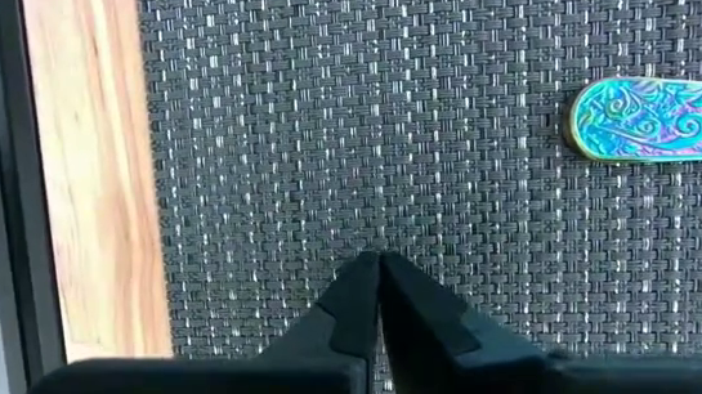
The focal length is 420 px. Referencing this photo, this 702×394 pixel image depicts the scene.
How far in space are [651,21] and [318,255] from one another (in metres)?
0.103

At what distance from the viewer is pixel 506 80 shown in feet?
0.355

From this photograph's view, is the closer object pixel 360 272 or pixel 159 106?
pixel 360 272

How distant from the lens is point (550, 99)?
0.107 m

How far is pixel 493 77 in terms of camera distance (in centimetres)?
10.9

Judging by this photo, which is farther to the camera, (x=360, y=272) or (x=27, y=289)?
(x=27, y=289)

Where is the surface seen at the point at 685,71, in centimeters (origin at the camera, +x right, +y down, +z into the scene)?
(8.2, -3.1, 10.2)

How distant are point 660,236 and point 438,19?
0.262 feet

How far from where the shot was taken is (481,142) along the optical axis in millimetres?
111

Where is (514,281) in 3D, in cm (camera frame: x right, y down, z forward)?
(4.5, 2.3, 11.4)

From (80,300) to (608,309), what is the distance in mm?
151

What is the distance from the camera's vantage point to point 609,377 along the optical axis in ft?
0.113

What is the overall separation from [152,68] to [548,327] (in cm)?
13.2

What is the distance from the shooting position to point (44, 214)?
12.2 centimetres

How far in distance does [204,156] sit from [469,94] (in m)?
0.075

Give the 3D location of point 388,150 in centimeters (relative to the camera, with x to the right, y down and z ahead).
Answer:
(1.0, -1.3, 11.4)

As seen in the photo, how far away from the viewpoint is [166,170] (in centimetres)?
12.2

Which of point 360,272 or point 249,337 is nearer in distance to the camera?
point 360,272

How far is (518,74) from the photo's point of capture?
10.8 cm

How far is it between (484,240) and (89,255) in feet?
0.375

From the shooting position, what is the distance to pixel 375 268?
94 mm
